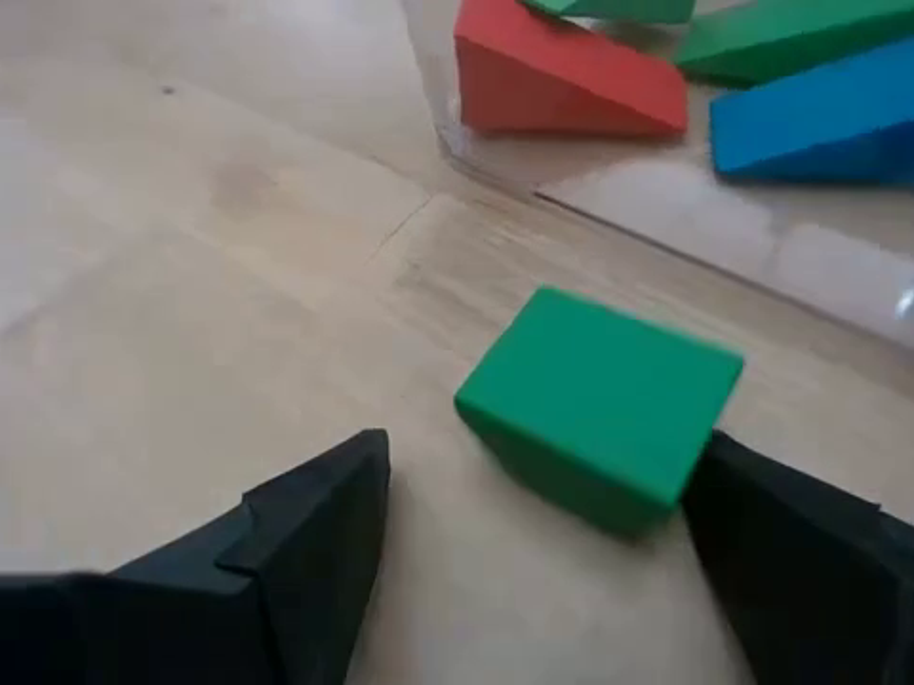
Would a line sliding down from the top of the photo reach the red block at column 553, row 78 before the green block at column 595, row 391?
yes

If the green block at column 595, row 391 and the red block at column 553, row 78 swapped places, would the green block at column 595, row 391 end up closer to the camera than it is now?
no

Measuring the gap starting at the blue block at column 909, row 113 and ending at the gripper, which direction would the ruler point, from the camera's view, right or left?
left

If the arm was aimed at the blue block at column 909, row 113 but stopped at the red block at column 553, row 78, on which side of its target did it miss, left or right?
left

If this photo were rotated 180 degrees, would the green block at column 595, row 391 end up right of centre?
no

